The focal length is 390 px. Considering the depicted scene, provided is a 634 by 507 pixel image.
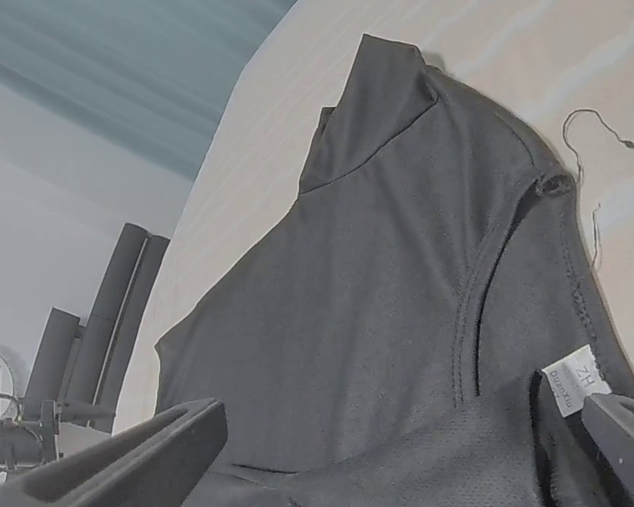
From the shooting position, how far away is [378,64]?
300 millimetres

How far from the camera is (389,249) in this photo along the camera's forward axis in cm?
23.7

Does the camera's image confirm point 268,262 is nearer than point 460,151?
No

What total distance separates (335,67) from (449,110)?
30.5cm

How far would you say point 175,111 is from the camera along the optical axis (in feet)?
7.278

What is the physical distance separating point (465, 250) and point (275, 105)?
1.862 ft

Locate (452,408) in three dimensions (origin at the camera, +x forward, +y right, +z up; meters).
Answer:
(0.160, 0.057, -0.069)

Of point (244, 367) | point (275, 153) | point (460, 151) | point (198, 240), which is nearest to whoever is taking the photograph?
point (460, 151)

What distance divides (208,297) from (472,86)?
15.98 inches

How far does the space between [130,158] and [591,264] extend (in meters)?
2.823

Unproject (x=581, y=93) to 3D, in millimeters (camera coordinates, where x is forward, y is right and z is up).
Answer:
(152, 126, 76)

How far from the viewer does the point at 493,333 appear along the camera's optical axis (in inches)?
6.17

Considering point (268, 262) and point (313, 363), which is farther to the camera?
point (268, 262)

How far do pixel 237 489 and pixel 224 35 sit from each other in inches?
73.82

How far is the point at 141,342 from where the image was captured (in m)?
0.906

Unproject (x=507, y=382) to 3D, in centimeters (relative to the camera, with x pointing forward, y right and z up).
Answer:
(14.1, 7.3, -5.3)

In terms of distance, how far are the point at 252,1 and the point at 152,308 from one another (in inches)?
52.02

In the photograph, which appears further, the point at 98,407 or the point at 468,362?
the point at 98,407

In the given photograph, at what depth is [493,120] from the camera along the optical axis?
18.6 cm

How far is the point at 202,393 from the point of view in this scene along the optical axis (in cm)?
42.5

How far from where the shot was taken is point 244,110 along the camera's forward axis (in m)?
0.945

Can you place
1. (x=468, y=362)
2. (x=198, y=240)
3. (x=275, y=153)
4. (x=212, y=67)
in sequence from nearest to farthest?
(x=468, y=362), (x=275, y=153), (x=198, y=240), (x=212, y=67)

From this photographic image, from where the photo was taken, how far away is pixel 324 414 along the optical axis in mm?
235
